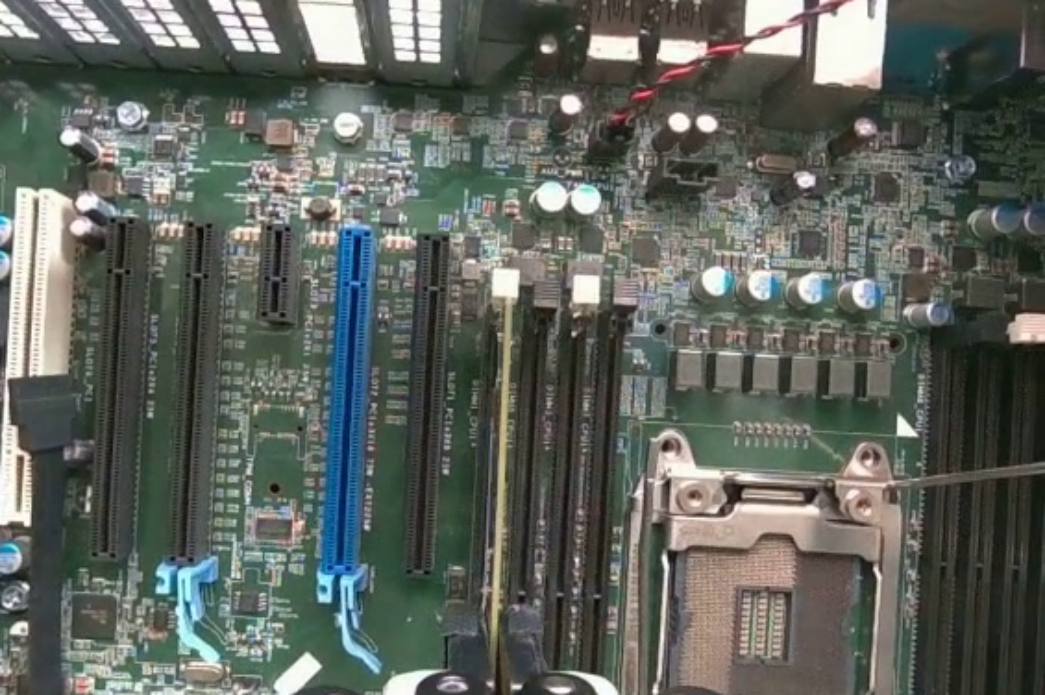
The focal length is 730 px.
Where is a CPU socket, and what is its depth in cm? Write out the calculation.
Position in the image: (777, 610)
Edge pixels: (662, 594), (899, 596)
Size in the image = √((899 - 662)² + (596 - 594)²) = 237 px
Actual size ≈ 6.7 cm
Depth = focal length · actual size / size in the image = 730 · 6.7 / 237 = 20.6 cm
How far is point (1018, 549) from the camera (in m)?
0.199
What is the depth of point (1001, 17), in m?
0.183
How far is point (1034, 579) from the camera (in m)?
0.200
